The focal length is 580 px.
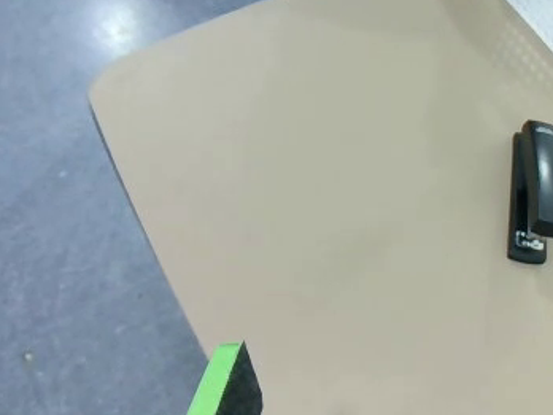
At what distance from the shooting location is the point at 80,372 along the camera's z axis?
1.267m

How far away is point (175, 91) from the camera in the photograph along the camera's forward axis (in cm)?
50.1

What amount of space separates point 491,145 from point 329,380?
247 millimetres

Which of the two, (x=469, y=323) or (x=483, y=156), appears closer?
(x=469, y=323)

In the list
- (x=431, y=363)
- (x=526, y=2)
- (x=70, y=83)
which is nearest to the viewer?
(x=431, y=363)

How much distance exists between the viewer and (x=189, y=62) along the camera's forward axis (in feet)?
1.683

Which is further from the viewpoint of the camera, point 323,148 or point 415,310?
point 323,148

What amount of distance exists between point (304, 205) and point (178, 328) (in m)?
0.935

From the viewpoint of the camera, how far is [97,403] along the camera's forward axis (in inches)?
48.85

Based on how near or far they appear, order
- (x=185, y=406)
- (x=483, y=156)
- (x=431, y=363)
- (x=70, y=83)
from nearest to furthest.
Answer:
(x=431, y=363) → (x=483, y=156) → (x=185, y=406) → (x=70, y=83)

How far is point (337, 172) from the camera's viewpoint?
46.9 cm

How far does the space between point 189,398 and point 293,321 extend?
36.23 inches

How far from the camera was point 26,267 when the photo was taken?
53.89 inches

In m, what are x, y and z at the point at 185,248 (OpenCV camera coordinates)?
(-0.071, 0.032, 0.444)

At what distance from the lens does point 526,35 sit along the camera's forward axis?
0.530m

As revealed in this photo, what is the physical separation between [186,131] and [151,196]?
6.5 cm

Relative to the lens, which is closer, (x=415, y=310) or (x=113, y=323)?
(x=415, y=310)

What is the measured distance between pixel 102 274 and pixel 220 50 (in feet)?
3.193

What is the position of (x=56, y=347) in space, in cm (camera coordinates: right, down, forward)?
(-53.3, 33.3, 129.1)

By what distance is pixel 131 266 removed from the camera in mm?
1372

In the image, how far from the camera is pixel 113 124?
1.601 ft

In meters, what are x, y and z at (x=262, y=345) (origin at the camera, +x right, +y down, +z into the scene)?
(-0.011, 0.101, 0.414)

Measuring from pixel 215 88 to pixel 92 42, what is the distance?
1324 millimetres
